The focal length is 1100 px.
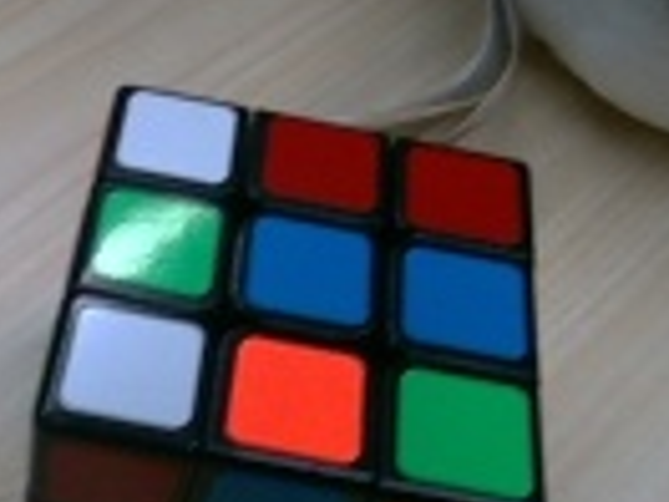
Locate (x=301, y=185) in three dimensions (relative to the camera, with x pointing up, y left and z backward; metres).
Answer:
(0.008, 0.005, -0.146)

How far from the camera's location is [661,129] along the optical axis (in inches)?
10.51

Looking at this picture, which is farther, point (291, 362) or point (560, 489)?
point (560, 489)

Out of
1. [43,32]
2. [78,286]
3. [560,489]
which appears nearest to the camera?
[78,286]

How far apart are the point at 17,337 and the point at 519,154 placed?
117 mm

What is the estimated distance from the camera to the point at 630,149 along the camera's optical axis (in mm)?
260

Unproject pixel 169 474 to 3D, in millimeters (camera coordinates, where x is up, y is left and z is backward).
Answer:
(-25, 18, -120)

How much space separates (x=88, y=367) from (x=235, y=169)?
3.6 cm

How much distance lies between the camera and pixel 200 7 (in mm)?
258

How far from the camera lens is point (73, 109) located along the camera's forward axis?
228 millimetres

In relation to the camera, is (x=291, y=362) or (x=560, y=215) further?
(x=560, y=215)

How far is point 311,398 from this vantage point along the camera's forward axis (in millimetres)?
125

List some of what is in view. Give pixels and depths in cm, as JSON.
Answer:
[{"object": "cube", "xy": [291, 433], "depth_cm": 12.2}]

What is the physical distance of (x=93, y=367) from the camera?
0.120 meters

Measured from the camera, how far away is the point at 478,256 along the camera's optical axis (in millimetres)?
146

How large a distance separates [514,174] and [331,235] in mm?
29

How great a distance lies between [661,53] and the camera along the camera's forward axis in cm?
23.1

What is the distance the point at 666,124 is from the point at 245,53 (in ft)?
0.285
